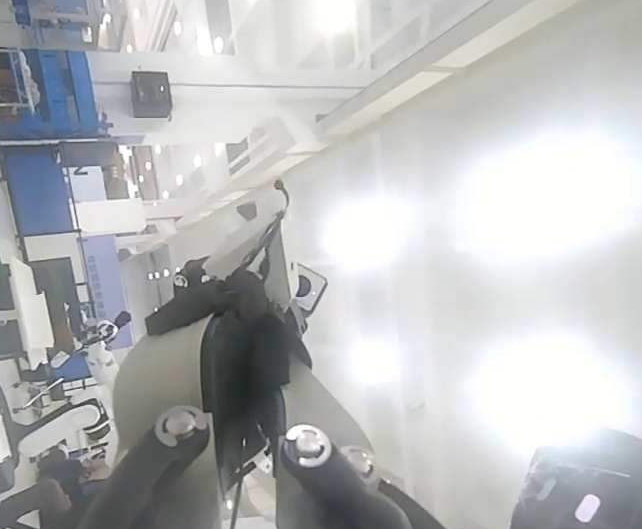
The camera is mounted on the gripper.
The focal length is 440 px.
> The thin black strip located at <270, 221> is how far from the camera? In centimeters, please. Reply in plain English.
The thin black strip located at <270, 221> sits 22.9cm from the camera.
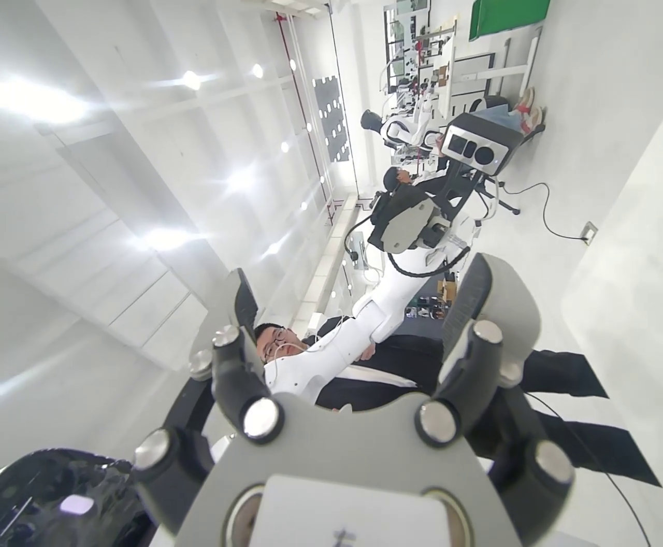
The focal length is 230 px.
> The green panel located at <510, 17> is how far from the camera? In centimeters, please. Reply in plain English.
The green panel located at <510, 17> sits 166.3cm from the camera.
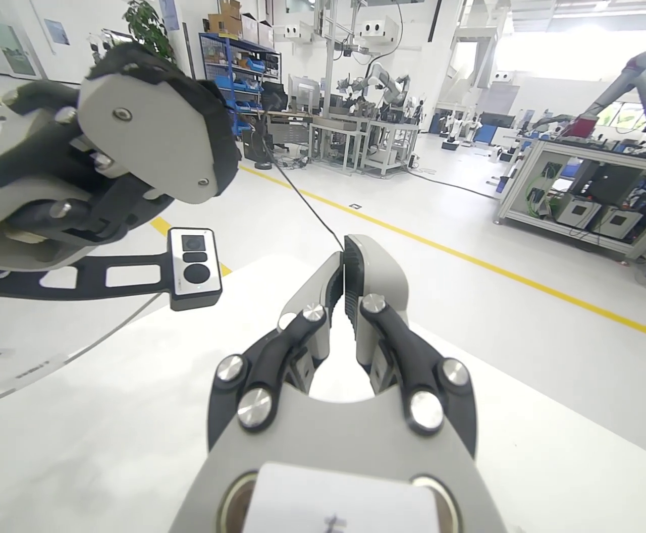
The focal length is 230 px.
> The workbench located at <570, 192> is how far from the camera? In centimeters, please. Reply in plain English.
The workbench located at <570, 192> sits 247.1cm from the camera.
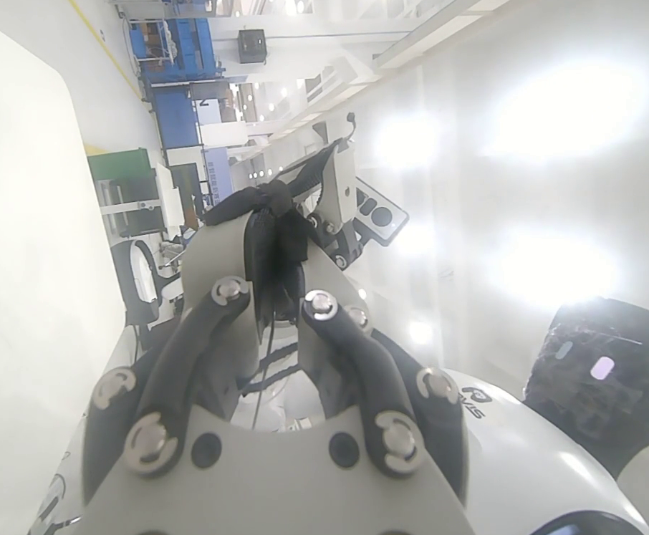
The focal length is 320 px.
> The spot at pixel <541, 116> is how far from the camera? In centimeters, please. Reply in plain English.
The spot at pixel <541, 116> sits 442.1cm from the camera.
